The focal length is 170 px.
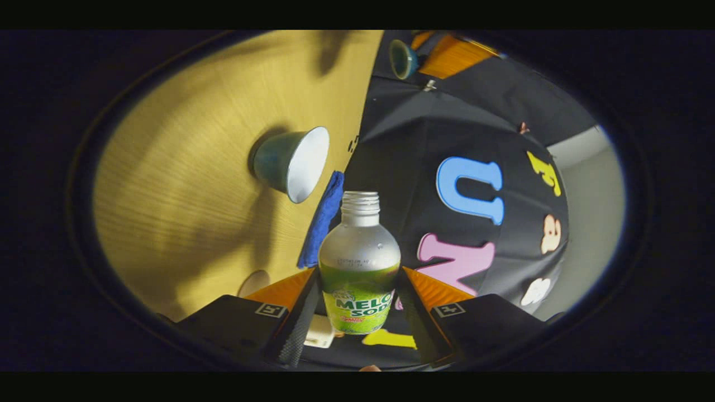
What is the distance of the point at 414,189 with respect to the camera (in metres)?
0.557

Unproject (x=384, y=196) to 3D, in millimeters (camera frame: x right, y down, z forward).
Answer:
(89, -68, 570)

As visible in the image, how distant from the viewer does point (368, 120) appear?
2.139ft

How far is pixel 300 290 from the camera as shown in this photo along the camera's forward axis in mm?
100

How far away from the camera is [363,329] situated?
0.393 ft

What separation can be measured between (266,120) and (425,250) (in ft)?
1.746

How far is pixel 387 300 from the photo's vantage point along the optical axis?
123 mm

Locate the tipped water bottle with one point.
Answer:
(359, 262)

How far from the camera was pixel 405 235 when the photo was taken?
1.692 ft

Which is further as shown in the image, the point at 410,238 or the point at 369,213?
the point at 410,238

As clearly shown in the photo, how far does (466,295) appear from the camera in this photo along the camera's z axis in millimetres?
80

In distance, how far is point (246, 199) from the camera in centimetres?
13.7

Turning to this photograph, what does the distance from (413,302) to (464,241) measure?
502 mm

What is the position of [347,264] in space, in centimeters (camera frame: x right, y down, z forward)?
(-0.7, 3.8, 10.8)

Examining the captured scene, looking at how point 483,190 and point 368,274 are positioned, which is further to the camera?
point 483,190

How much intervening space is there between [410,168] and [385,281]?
0.562 meters

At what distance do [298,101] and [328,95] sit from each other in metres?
0.098

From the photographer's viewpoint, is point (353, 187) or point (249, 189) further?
point (353, 187)
